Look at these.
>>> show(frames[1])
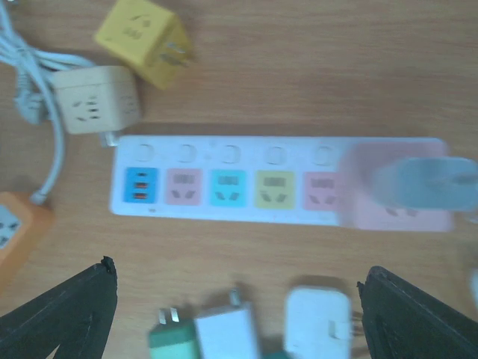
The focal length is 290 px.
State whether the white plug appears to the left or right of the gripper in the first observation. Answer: left
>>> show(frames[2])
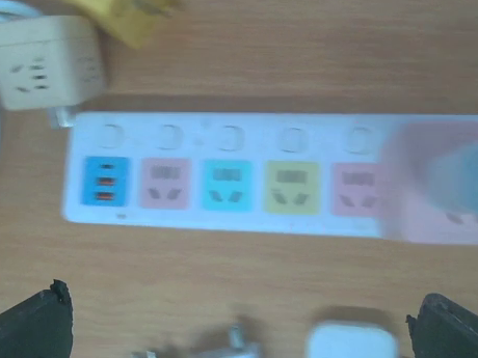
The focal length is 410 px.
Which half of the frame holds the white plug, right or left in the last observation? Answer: left
